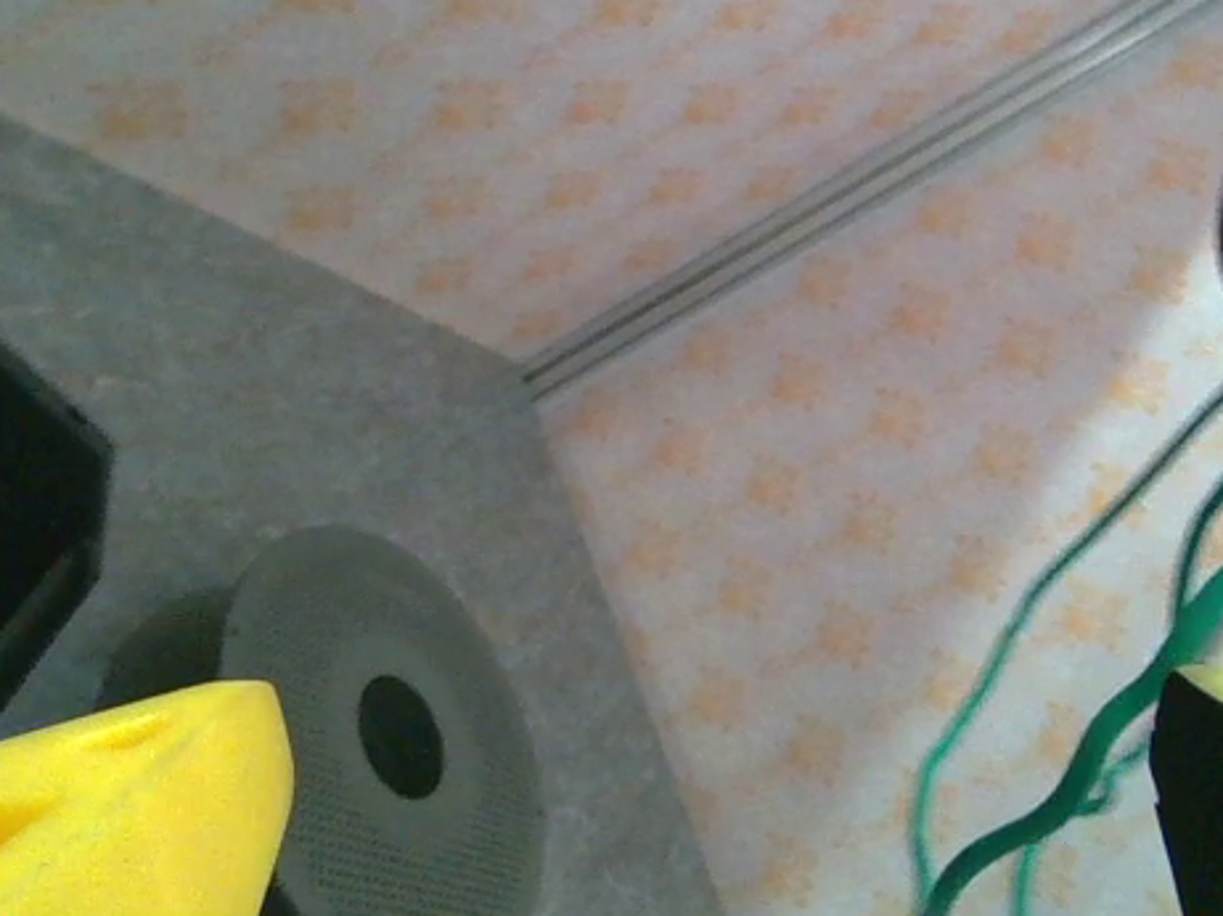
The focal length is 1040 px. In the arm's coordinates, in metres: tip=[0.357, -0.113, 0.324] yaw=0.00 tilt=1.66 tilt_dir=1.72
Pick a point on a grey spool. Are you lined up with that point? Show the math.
Grey spool: at (406, 867)
Where the gripper would land, going straight down: left of the image
Gap right in the image ≈ 0.144 m
Gap up in the image ≈ 0.252 m
Image right, in the arm's axes = (cos(yaw), sin(yaw)) = (cos(0.00), sin(0.00)) = (1.000, 0.000)
Image up, in the arm's axes = (-sin(yaw), cos(yaw)) = (0.000, 1.000)
Move = gap right * image right + gap up * image up = 0.144 * (1.000, 0.000) + 0.252 * (0.000, 1.000) = (0.144, 0.252) m
New position = tip + move = (0.357, -0.113) + (0.144, 0.252) = (0.501, 0.139) m
Length of the move = sqrt(0.144^2 + 0.252^2) = 0.290 m
Lined up (within 0.02 m)? 0.290 >= 0.02, so no
